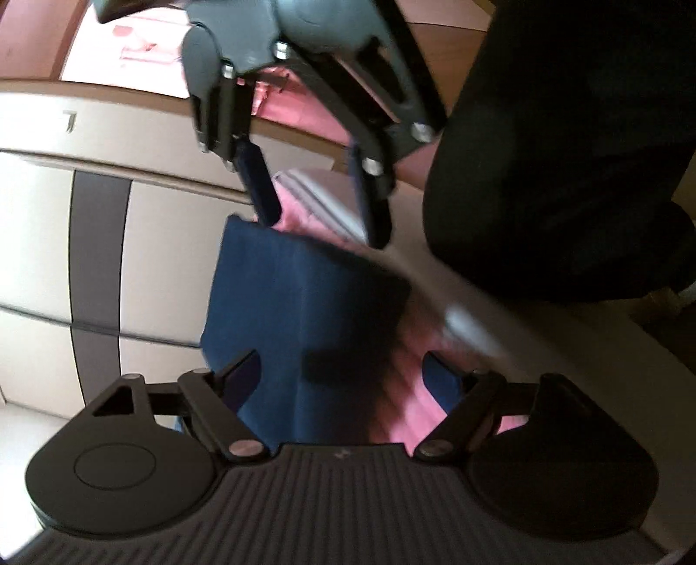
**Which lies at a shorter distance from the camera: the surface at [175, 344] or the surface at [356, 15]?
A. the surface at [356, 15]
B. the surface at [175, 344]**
A

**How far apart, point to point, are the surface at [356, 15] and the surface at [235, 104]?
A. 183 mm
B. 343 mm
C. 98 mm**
C

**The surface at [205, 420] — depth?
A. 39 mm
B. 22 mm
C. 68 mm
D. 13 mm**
C

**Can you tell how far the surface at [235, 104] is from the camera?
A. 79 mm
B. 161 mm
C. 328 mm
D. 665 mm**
B

